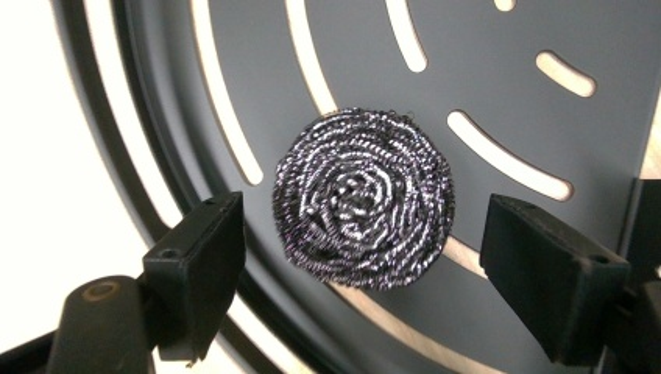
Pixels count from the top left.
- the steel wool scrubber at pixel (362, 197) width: 0.057 m
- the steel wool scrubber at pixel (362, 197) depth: 0.104 m
